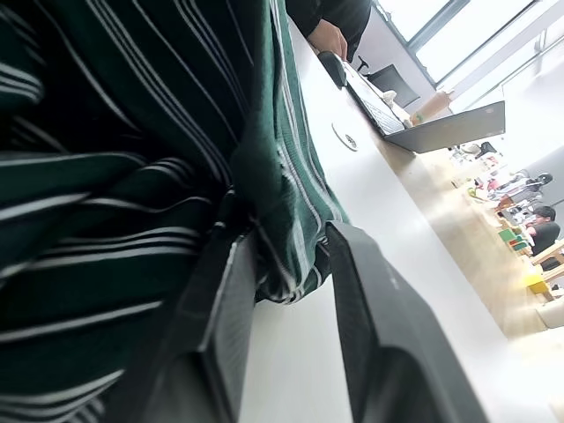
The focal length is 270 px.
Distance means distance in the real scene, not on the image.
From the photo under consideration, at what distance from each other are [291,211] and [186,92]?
6.6 cm

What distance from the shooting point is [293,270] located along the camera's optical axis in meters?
0.096

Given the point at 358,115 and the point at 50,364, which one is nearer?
the point at 50,364

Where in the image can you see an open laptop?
[449,129]

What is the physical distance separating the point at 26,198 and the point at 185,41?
76mm

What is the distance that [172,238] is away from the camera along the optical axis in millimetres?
86

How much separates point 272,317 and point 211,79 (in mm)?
111

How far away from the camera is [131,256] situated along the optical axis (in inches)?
3.24

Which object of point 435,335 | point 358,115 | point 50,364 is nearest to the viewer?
point 435,335

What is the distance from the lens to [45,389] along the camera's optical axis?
75 millimetres

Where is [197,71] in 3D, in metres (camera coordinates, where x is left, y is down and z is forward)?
(0.034, -0.058, 0.104)

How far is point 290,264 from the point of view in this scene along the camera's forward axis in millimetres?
95

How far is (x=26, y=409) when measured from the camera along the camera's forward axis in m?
0.073

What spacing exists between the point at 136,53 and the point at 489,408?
0.359 metres

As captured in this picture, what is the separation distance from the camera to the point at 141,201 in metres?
0.091

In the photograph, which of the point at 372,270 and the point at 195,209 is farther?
the point at 195,209

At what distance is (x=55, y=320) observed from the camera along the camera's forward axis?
80 mm

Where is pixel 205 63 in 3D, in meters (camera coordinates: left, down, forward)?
(0.031, -0.061, 0.103)
